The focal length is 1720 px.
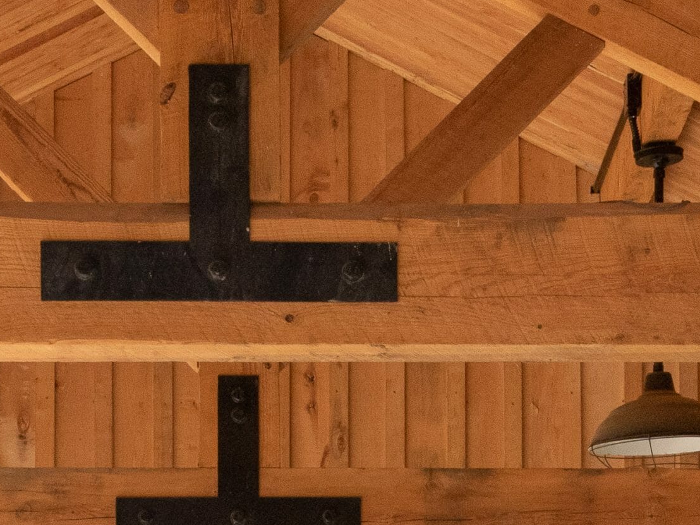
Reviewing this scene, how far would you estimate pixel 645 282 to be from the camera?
3.21 metres

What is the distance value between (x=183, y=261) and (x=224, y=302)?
0.36 feet

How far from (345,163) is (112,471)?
223 cm

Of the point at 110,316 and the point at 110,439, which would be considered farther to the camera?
the point at 110,439

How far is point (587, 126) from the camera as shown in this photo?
7.16m

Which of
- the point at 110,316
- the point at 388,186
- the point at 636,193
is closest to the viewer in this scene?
the point at 110,316

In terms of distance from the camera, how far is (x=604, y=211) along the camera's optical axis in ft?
10.6

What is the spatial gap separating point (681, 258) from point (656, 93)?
2917 millimetres

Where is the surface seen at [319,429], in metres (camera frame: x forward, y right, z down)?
(7.49, -0.13, 0.72)

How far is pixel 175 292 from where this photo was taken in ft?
10.3

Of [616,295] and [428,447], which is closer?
[616,295]

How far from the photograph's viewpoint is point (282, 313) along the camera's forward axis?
3139 millimetres

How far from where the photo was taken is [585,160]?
7.58 m

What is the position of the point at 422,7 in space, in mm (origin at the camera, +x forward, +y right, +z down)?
(6793, 280, -993)

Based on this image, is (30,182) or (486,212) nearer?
(486,212)

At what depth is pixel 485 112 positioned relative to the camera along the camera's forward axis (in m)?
5.48

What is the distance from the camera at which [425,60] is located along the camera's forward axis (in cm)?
733

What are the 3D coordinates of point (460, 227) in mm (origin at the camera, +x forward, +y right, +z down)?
(3203, 203, -65)

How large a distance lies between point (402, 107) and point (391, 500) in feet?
7.71

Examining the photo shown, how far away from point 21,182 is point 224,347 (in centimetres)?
242

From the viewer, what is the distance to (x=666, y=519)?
5.92 m

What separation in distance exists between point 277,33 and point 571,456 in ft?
14.9

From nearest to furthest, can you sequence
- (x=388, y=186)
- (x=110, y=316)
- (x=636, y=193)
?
(x=110, y=316) < (x=388, y=186) < (x=636, y=193)
